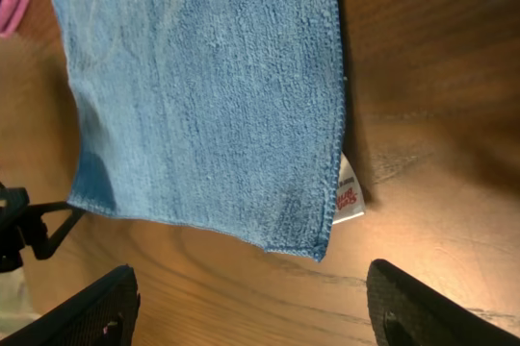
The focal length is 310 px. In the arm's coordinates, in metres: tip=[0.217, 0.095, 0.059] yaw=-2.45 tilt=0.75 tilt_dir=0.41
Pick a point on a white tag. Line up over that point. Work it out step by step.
White tag: at (350, 200)
Spot straight below the gripper: (333, 229)
Gap right in the picture ≈ 0.000 m
Gap up in the picture ≈ 0.009 m
Picture right, in the arm's axes = (cos(yaw), sin(yaw)) = (cos(-2.45), sin(-2.45)) = (-0.770, -0.638)
Picture up, in the arm's axes = (-sin(yaw), cos(yaw)) = (0.638, -0.770)
Move = gap right × picture right + gap up × picture up = 0.000 × (-0.770, -0.638) + 0.009 × (0.638, -0.770) = (0.006, -0.007) m
Goal = tip + move = (0.217, 0.095) + (0.006, -0.007) = (0.223, 0.088) m
Length of the move = √(0.006² + (-0.007)²) = 0.009 m
Lined up already (within 0.02 m)? 0.009 < 0.02, so yes
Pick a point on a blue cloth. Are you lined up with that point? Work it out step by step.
Blue cloth: at (206, 76)
Spot straight below the gripper: (333, 229)
Gap right in the picture ≈ -0.096 m
Gap up in the picture ≈ 0.068 m
Picture right, in the arm's axes = (cos(yaw), sin(yaw)) = (cos(-2.45), sin(-2.45)) = (-0.770, -0.638)
Picture up, in the arm's axes = (-sin(yaw), cos(yaw)) = (0.638, -0.770)
Move = gap right × picture right + gap up × picture up = -0.096 × (-0.770, -0.638) + 0.068 × (0.638, -0.770) = (0.117, 0.009) m
Goal = tip + move = (0.217, 0.095) + (0.117, 0.009) = (0.334, 0.104) m
Length of the move = √(0.117² + 0.009²) = 0.117 m
Lined up (within 0.02 m)? 0.117 ≥ 0.02, so no
